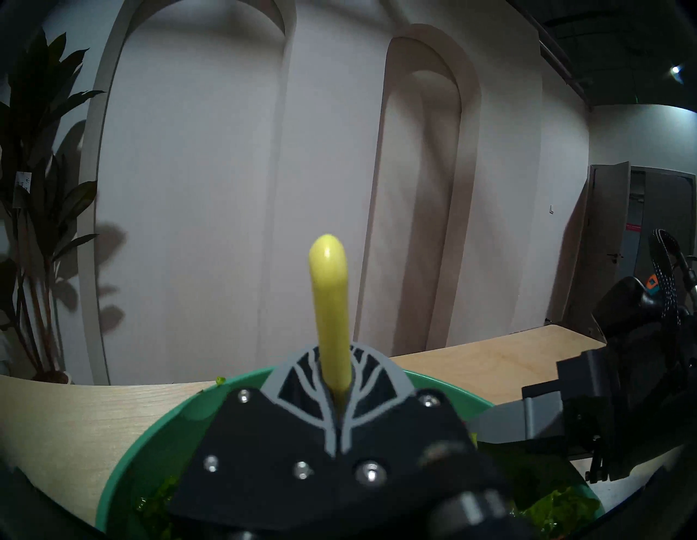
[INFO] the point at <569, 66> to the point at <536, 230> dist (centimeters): 210
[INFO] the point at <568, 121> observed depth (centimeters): 260
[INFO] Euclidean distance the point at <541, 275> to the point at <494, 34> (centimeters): 246
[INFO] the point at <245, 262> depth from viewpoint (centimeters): 135
